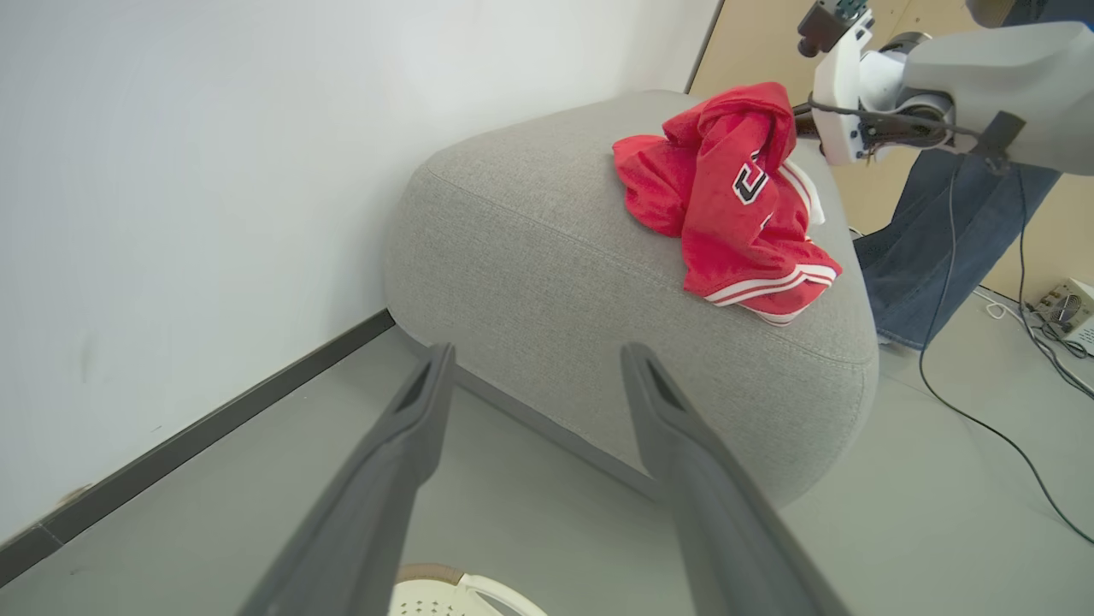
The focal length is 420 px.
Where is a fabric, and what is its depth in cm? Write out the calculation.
Pixel: (720, 193)
Edge pixels: (693, 108), (757, 314)
Size in pixels = √((757 − 693)² + (314 − 108)²) = 216 px
Real size ≈ 18.1 cm
Depth = focal length × real size / size in pixels = 420 × 18.1 / 216 = 35.2 cm
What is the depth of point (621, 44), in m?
0.841
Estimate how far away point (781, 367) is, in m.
0.353
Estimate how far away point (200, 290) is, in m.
0.382
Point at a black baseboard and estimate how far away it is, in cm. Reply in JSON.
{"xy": [210, 430], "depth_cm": 46.2}
